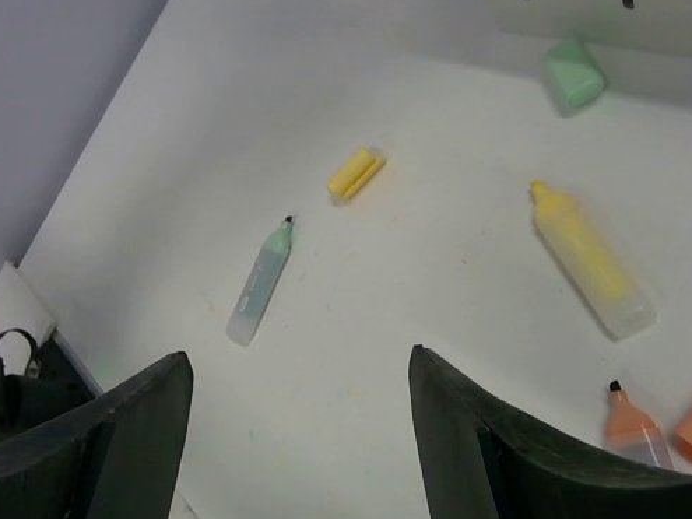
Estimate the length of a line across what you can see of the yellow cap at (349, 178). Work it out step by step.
Physical size: about 4.1 cm
Edges: (333, 195), (375, 153)
Size in the image = sqrt((375 - 333)^2 + (195 - 153)^2) = 59 px
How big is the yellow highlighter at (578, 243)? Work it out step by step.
Physical size: about 10.0 cm
Edges: (535, 182), (638, 329)
Size in the image = sqrt((638 - 535)^2 + (329 - 182)^2) = 179 px
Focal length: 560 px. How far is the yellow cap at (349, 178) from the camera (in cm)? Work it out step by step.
Depth = focal length * physical size / size in the image = 560 * 4.1 / 59 = 38.9 cm
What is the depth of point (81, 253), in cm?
61.4
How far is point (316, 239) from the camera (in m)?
0.417
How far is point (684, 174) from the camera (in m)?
0.283
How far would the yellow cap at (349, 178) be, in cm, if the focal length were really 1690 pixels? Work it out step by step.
Depth = focal length * physical size / size in the image = 1690 * 4.1 / 59 = 117.4 cm
